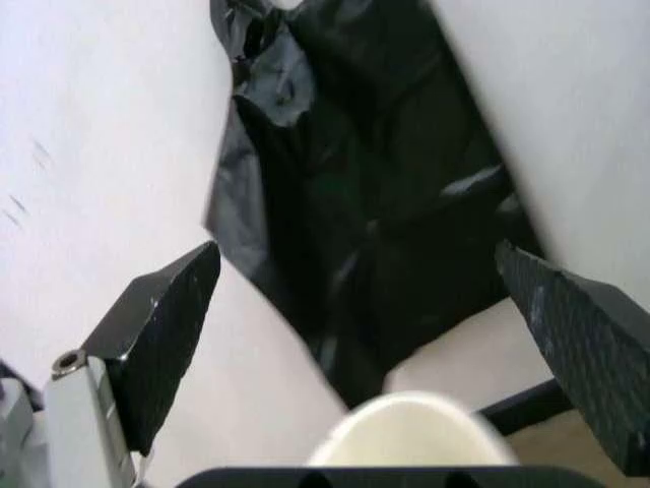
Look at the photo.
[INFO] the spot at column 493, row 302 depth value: 0.397 metres
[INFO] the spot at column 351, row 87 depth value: 0.304 metres
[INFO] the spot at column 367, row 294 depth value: 0.384 metres
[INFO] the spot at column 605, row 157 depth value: 0.342 metres
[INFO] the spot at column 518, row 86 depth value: 0.330 metres
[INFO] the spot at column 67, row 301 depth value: 0.575 metres
